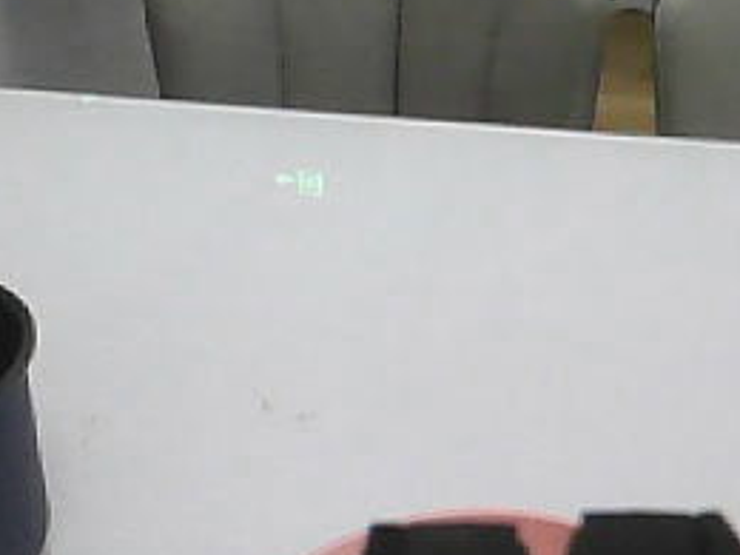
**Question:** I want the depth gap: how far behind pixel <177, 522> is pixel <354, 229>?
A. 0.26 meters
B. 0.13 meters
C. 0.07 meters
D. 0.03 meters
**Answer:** A

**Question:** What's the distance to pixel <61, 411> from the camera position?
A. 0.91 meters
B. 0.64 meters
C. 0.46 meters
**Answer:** B

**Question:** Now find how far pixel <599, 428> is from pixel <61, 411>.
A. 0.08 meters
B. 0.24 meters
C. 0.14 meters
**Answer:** B

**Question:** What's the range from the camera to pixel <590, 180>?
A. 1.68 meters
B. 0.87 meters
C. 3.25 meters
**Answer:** B

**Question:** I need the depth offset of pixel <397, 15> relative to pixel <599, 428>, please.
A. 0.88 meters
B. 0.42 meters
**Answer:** A

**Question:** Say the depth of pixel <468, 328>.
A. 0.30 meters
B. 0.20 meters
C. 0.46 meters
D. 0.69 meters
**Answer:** D

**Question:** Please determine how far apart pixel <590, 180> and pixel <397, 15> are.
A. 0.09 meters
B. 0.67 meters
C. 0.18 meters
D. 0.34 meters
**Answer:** B

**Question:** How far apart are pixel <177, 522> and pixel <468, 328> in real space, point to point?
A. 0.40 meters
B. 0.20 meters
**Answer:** B

